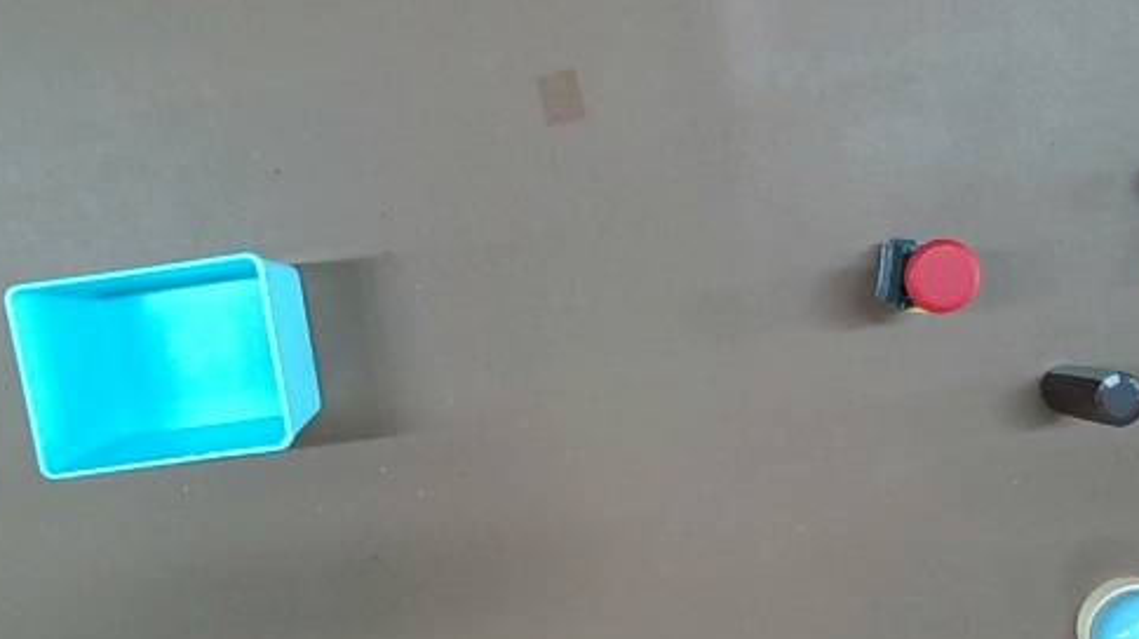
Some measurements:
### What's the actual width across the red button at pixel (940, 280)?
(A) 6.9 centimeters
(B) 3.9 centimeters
B

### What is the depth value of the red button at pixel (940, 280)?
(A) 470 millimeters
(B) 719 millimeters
A

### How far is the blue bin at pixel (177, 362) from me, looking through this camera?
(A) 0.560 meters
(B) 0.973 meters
A

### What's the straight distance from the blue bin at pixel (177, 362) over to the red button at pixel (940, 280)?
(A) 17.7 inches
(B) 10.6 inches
A

